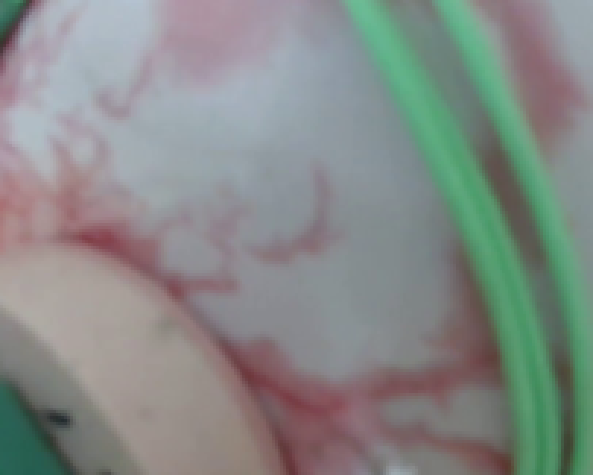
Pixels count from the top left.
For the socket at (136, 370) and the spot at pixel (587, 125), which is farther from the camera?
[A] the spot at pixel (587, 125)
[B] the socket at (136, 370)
B
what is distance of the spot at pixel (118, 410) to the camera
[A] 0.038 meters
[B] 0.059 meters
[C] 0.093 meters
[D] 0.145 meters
C
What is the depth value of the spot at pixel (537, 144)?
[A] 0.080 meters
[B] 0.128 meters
A
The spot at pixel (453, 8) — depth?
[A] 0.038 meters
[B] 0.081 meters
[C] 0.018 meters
B
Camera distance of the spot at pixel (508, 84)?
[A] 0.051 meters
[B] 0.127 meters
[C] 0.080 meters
C
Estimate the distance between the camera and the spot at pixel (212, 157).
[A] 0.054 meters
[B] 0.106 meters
B
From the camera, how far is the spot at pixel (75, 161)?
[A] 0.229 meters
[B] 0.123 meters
B
